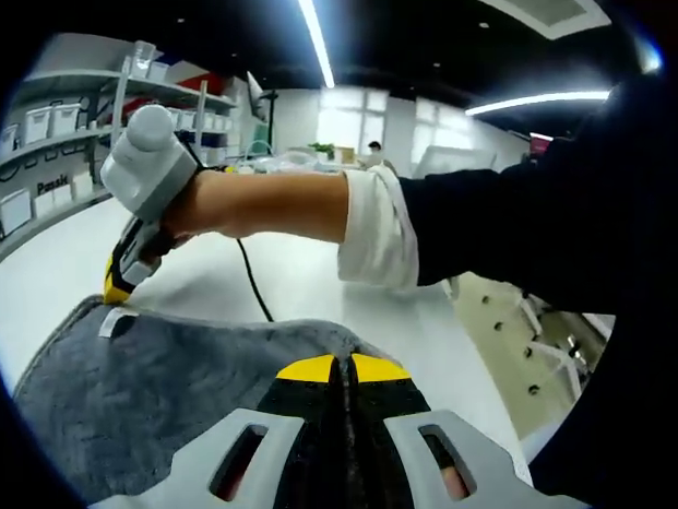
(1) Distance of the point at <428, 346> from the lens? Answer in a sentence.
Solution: In camera coordinates, the point at <428, 346> has a depth of 16.4 cm.
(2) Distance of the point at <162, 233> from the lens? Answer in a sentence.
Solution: In camera coordinates, the point at <162, 233> has a depth of 16.8 cm.
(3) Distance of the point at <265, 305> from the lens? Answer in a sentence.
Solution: In camera coordinates, the point at <265, 305> has a depth of 19.3 cm.
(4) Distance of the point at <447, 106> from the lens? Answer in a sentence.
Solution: In camera coordinates, the point at <447, 106> has a depth of 435.1 cm.
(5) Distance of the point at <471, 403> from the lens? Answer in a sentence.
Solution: In camera coordinates, the point at <471, 403> has a depth of 11.3 cm.
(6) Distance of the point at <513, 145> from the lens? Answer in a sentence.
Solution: In camera coordinates, the point at <513, 145> has a depth of 423.7 cm.
